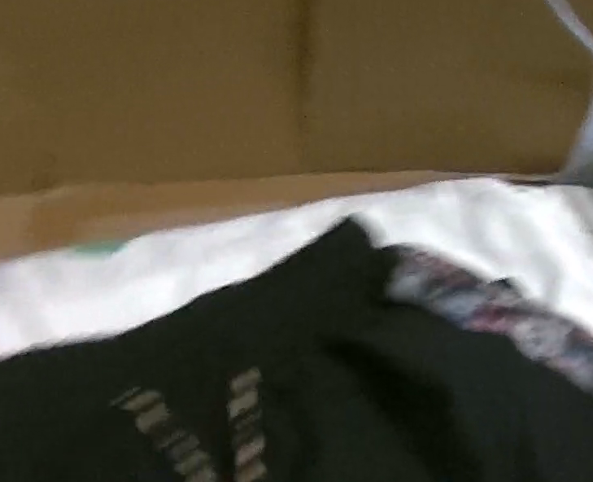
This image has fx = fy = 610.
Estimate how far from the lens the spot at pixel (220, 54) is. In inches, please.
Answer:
16.4 in.
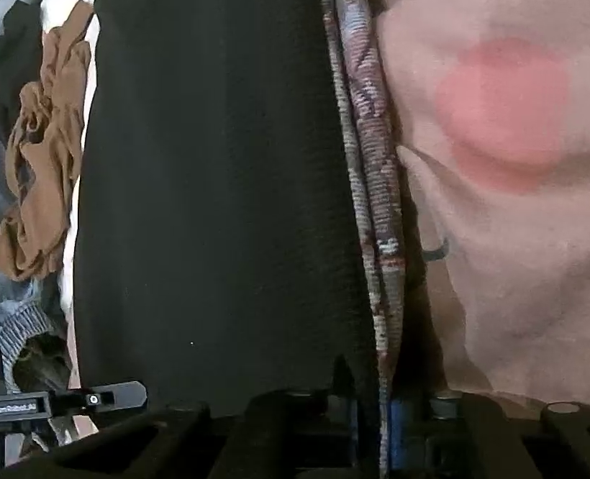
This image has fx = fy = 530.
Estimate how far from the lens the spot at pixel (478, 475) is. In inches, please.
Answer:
2.6 in.
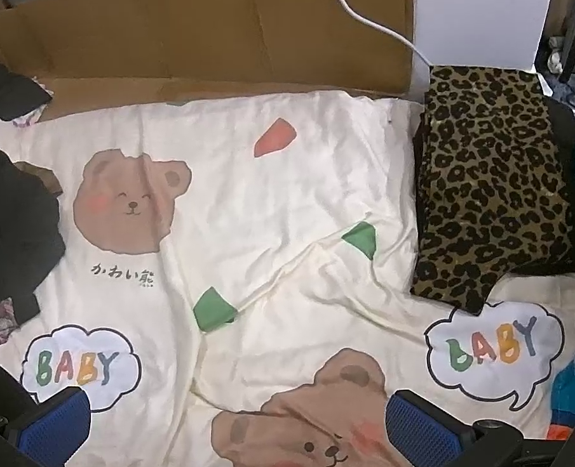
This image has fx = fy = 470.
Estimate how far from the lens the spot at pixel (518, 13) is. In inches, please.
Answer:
23.1 in.
